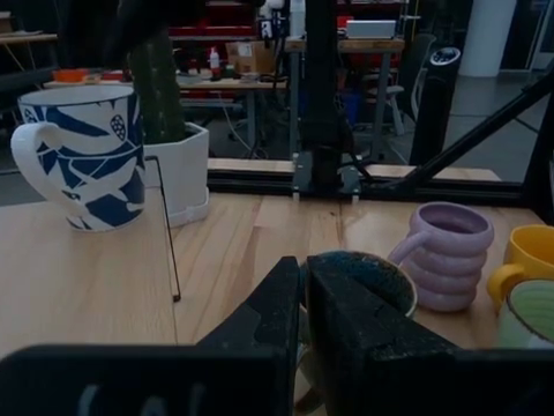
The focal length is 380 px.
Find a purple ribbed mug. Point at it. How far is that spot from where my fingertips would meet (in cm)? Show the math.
Where the fingertips would meet: pixel (307, 277), depth ≈ 11.0 cm
Purple ribbed mug: pixel (440, 254), depth ≈ 38.9 cm
Forward = object depth - fingertip depth = 38.9 - 11.0 = 27.9 cm
Right of the fingertips ≈ 16.5 cm
Down from the fingertips ≈ 2.6 cm
Total distance = sqrt(forward^2 + right^2 + down^2) = sqrt(27.9^2 + 16.5^2 + 2.6^2) = 32.5 cm
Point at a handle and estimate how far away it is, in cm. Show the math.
Position in the image: (507, 276)
Edges: (491, 297), (517, 265)
Apparent span = sqrt((517 - 491)^2 + (297 - 265)^2) = 41 px
Real span ≈ 4.0 cm
Depth = focal length * real span / apparent span = 380 * 4.0 / 41 = 37.1 cm
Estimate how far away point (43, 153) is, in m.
0.255
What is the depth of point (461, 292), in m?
0.404
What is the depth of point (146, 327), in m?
0.213
